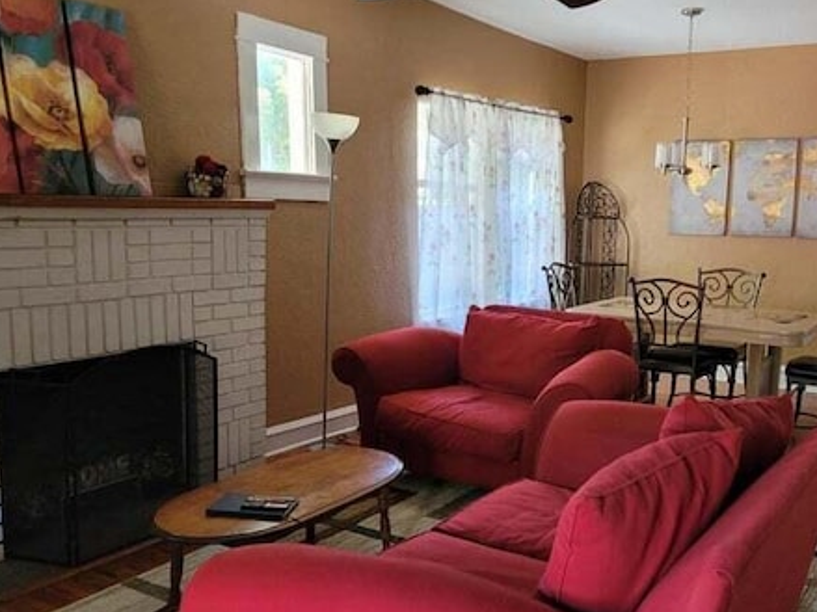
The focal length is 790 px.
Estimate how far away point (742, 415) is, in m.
1.926
